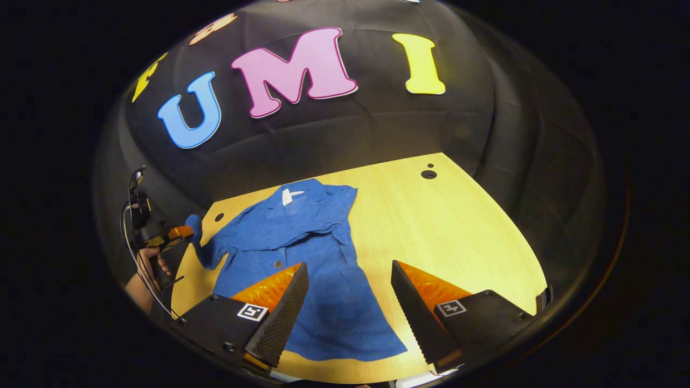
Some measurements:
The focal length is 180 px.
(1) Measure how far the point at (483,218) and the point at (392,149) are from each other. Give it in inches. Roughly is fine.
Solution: Somewhere around 17 inches.
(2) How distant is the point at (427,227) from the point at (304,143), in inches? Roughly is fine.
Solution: My estimate is 20 inches.
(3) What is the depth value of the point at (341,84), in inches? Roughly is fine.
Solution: That's 16 inches.
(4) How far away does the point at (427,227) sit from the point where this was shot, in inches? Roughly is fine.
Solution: Somewhere near 16 inches.
